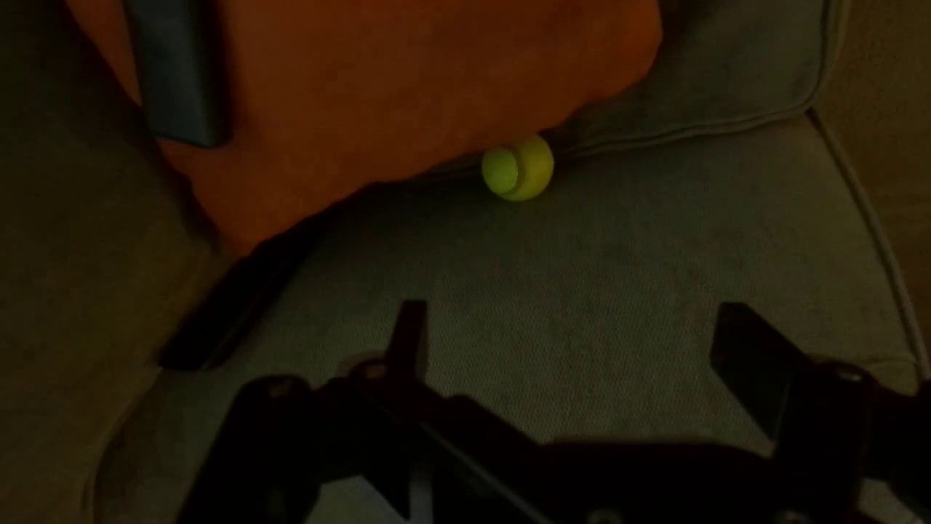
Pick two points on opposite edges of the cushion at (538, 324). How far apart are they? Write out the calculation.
True size ≈ 56.7 cm
Edges: (154, 386), (894, 267)
Apparent size = sqrt((894 - 154)^2 + (386 - 267)^2) = 750 px
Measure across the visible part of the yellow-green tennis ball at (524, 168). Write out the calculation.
True size ≈ 5.8 cm
Edges: (485, 182), (553, 159)
Apparent size = sqrt((553 - 485)^2 + (182 - 159)^2) = 72 px
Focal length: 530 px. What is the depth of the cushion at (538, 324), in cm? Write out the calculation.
Depth = focal length * true size / apparent size = 530 * 56.7 / 750 = 40.1 cm
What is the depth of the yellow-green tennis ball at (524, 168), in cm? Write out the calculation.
Depth = focal length * true size / apparent size = 530 * 5.8 / 72 = 42.7 cm
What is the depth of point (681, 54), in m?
0.414
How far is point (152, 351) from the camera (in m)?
0.409
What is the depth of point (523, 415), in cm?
38.2
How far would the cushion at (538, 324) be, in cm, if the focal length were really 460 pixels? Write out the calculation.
Depth = focal length * true size / apparent size = 460 * 56.7 / 750 = 34.8 cm
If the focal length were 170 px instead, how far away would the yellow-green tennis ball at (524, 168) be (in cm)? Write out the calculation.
Depth = focal length * true size / apparent size = 170 * 5.8 / 72 = 13.7 cm
